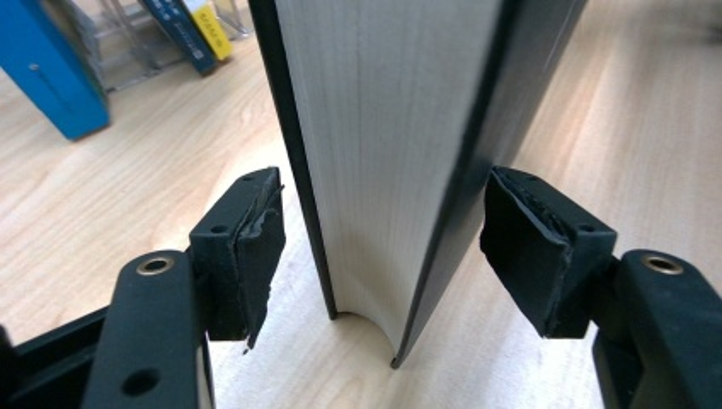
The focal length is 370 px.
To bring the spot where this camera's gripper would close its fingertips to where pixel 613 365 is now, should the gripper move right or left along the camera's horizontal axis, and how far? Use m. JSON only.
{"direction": "right", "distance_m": 0.041}

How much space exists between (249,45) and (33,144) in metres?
0.169

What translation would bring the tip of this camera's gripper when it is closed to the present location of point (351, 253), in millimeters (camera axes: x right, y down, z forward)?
(-8, 20, 12)

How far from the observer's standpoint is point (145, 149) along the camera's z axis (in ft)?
0.771

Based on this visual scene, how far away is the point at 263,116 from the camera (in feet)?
0.818

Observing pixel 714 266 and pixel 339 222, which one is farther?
pixel 714 266

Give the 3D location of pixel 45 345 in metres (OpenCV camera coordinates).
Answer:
(-0.053, 0.024, 0.062)

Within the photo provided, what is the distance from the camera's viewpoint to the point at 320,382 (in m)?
0.145

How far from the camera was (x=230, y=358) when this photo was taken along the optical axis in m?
0.152

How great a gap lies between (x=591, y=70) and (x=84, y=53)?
0.370 meters

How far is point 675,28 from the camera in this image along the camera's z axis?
29.5 cm

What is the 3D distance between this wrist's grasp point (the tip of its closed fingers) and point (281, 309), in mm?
86

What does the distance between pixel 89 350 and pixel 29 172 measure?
229 mm

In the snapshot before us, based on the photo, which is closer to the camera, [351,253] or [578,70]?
[351,253]

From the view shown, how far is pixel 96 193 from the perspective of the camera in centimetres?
21.3

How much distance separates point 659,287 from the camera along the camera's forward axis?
0.061 meters

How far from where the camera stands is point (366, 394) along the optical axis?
142 mm

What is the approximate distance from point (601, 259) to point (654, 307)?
0.016 m

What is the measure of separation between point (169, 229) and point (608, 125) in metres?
0.264

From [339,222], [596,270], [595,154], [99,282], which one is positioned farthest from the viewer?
[595,154]

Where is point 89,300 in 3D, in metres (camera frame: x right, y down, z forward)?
(-0.127, 0.045, 0.171)

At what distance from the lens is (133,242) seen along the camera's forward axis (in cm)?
19.0

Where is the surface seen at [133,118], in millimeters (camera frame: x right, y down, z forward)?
(-158, -60, 256)

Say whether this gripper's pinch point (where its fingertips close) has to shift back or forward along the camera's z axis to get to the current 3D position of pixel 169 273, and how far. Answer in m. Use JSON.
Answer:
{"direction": "back", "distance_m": 0.040}

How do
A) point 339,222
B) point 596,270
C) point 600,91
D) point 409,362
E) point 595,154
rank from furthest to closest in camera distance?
point 600,91 → point 595,154 → point 409,362 → point 339,222 → point 596,270

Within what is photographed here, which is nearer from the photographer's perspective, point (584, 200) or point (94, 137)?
point (584, 200)

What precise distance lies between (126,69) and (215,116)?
4.31 inches
